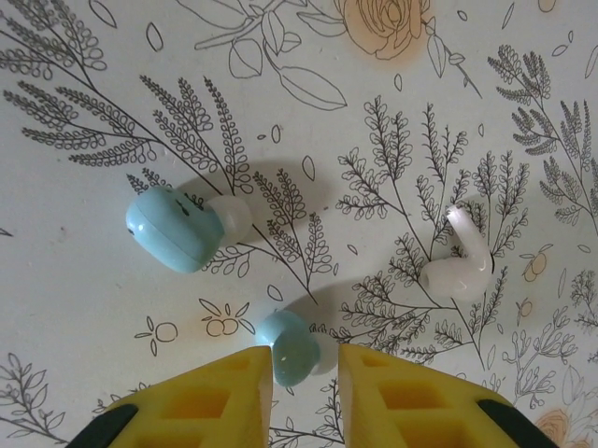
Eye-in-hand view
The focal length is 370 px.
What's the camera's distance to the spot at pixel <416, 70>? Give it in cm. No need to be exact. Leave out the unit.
11
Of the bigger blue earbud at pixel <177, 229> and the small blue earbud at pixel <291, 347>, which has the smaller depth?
bigger blue earbud
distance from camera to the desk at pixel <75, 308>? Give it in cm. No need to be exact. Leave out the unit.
9
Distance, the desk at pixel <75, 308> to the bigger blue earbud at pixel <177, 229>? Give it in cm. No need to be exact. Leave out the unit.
3
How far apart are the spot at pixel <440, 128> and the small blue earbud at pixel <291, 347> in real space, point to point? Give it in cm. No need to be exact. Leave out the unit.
8
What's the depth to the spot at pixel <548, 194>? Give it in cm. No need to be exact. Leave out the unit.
14
